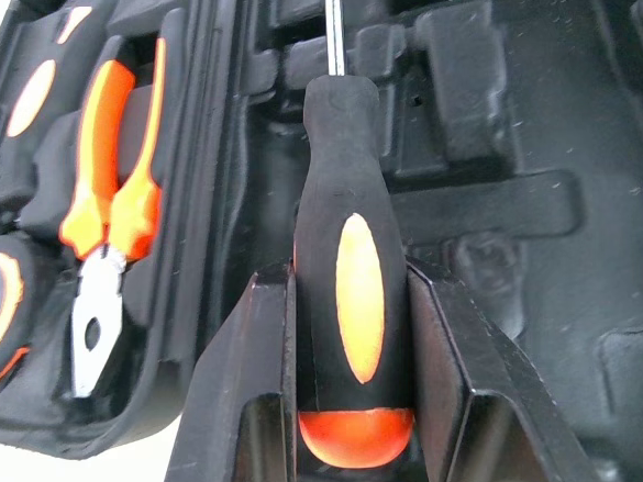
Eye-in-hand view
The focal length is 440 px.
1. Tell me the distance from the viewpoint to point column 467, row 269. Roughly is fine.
About 0.11 m
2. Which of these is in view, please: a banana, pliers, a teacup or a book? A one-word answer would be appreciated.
Pliers
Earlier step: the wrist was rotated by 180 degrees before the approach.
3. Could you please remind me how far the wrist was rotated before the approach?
The wrist was rotated by 180 degrees.
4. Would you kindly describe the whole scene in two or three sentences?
A gripper with dark jaws is holding a black screwdriver with orange accents on its handle, above a black moulded tool case. To the left, a pair of pliers with orange handles rests in a compartment, next to other black and orange items that are only partly in view.
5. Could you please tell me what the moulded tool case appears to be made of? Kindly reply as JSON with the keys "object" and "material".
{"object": "tool case", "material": "plastic"}
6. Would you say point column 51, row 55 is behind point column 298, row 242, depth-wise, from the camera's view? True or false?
True
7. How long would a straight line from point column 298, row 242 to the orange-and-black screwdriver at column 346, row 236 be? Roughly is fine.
About 0.01 m
